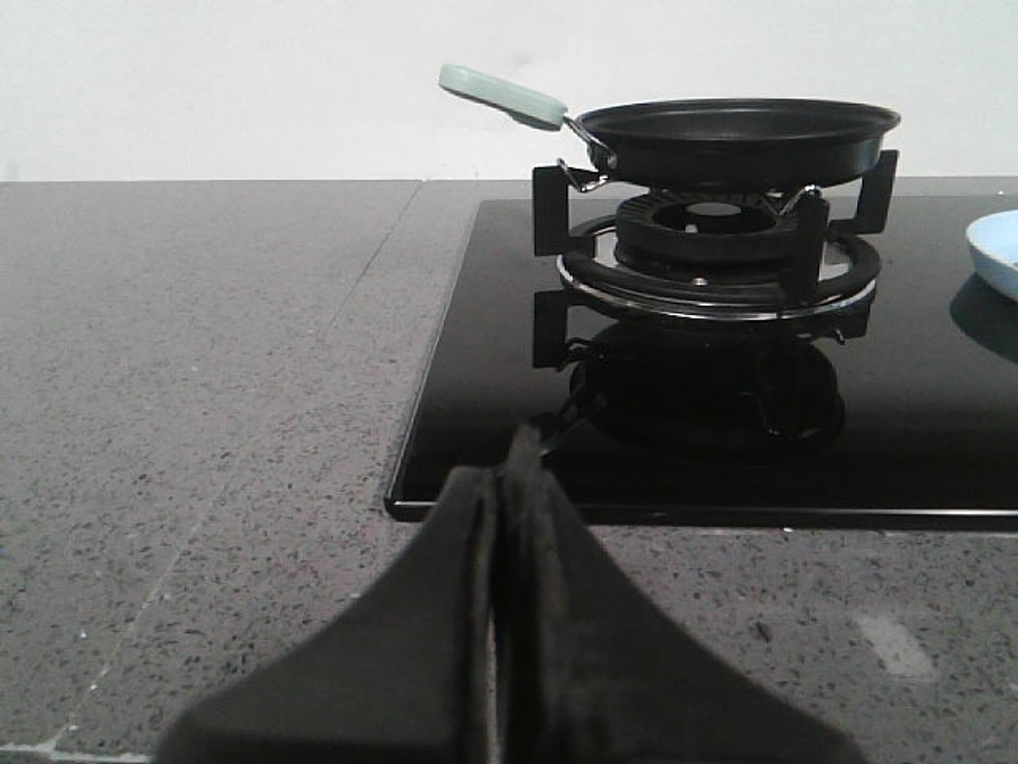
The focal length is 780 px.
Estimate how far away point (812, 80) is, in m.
0.67
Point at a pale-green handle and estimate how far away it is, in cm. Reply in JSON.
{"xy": [501, 94], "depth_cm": 36.6}
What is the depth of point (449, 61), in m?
0.67
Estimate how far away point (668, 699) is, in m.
0.06
